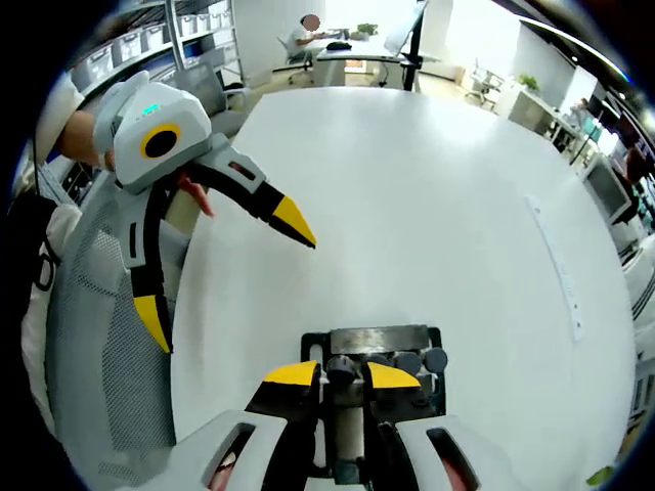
Prompt: How far back from the lens is the vise at <425, 336> (cm)?
Response: 15.9 cm

Prompt: The spot at <203, 299> further away than the grey rubber stopper at <343, 369>? True or false?
Response: True

Prompt: So how far away from us is the spot at <465, 388> in this picture (cm)?
Response: 17.0 cm

